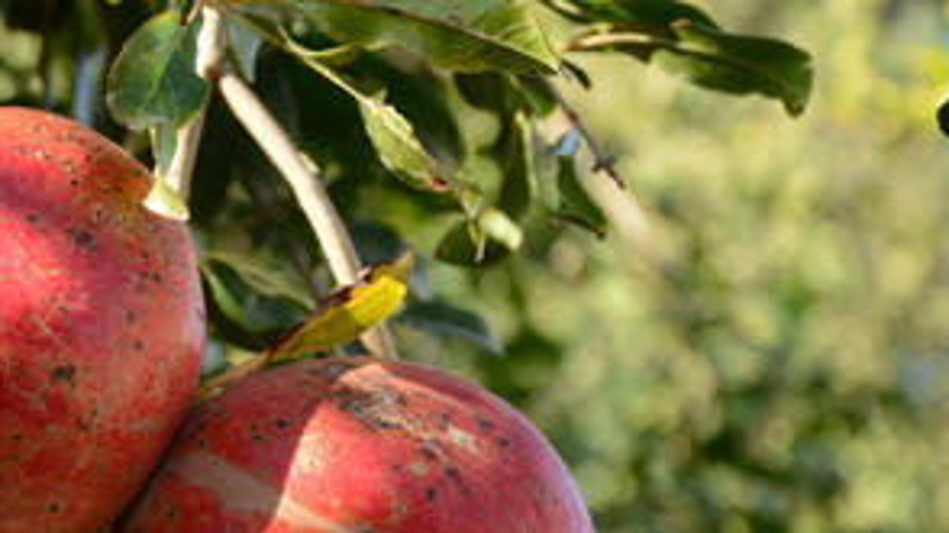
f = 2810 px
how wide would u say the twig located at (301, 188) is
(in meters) 0.005
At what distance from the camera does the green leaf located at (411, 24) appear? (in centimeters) 50.2
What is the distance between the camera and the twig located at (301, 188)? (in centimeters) 51.0
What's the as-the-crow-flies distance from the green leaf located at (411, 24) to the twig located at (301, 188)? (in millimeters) 35
